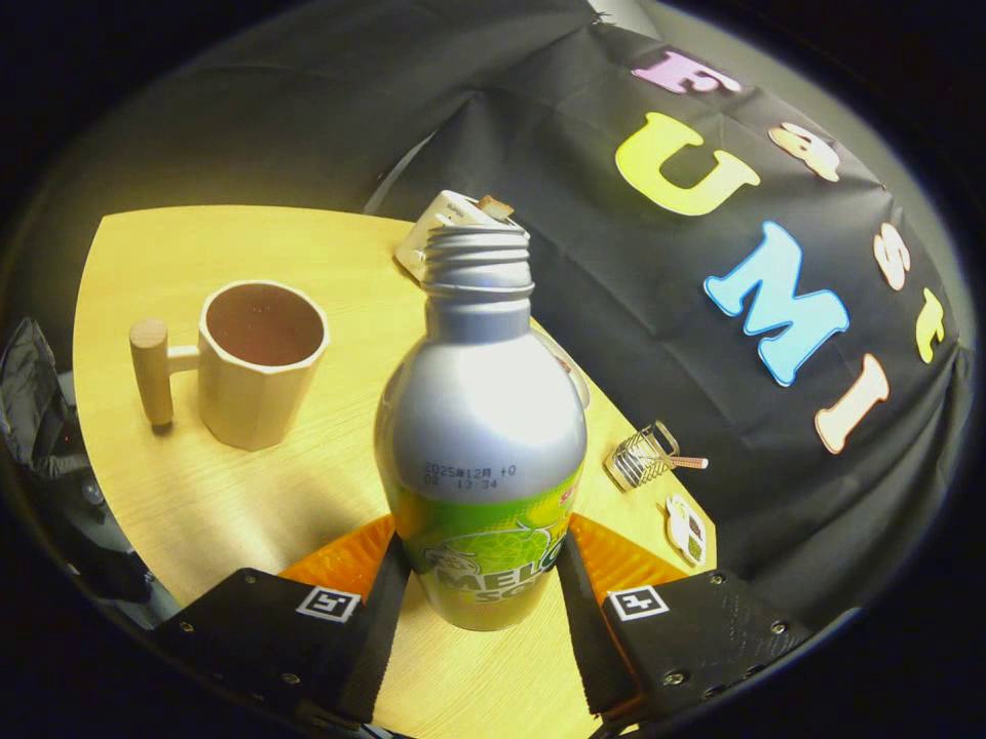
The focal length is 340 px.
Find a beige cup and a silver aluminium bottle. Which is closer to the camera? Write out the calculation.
Beige cup: at (263, 332), depth ≈ 22.9 cm
Silver aluminium bottle: at (478, 417), depth ≈ 7.6 cm
Depths: 7.6 < 22.9
Answer: silver aluminium bottle
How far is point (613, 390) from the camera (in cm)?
76.5
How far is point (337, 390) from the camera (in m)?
0.313
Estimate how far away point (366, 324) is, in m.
0.407
